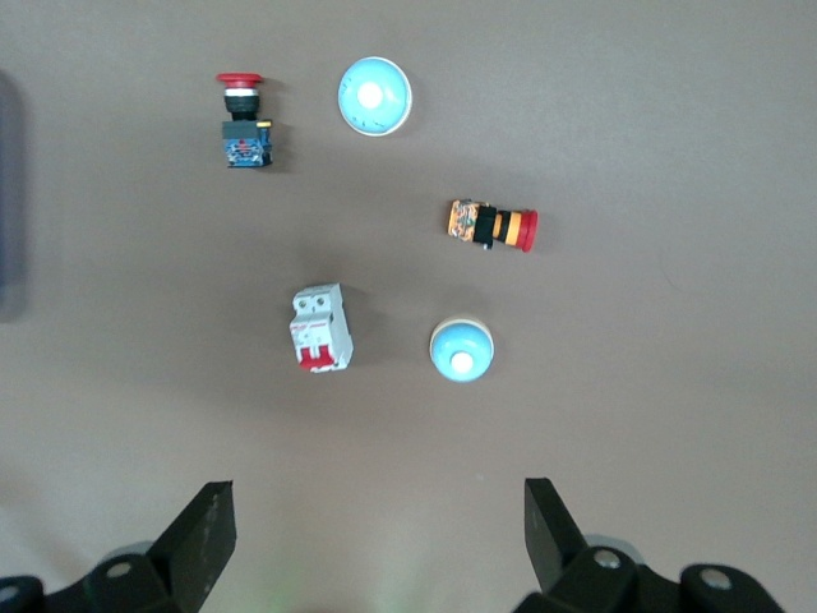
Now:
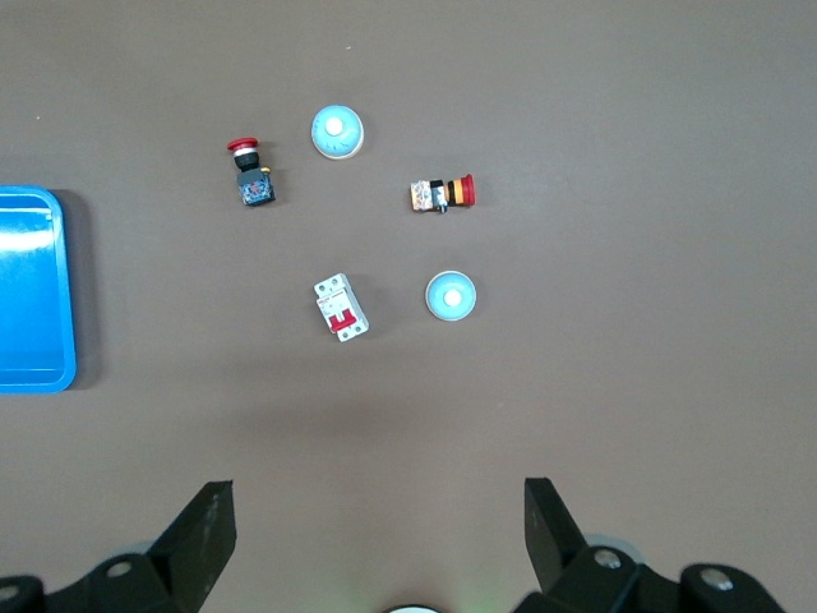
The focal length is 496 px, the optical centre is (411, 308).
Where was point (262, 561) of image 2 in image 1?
hidden
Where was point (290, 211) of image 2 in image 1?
[286, 184]
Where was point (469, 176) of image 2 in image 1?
[533, 214]
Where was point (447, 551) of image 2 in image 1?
[377, 592]
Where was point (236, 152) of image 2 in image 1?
[229, 90]
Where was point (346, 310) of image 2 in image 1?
[324, 347]
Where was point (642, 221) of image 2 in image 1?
[734, 330]
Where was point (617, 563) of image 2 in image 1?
on the gripper
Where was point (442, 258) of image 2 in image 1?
[466, 300]
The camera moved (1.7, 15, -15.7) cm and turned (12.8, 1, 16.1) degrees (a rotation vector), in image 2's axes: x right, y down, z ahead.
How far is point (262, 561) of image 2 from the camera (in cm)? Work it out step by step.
In image 1: hidden, so can't triangulate
Depth ≈ 69.1 cm
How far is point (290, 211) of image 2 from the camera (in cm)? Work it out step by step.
In image 1: (286, 184)
Lens distortion: small
With the camera's turn undone = (286, 184) rotated by (-12.8, -1, -16.1) degrees = (266, 335)
Parallax in y = 335 - 211 = 124 px
Pixels from centre = 335 - 308 = 27 px
Depth = (focal length * move down - pixels from centre * move ahead) / parallax = (496 * 15 - 27 * (-15.7)) / 124 = (7440 - (-423.9)) / 124 = 7863.9 / 124 = 63.4 cm
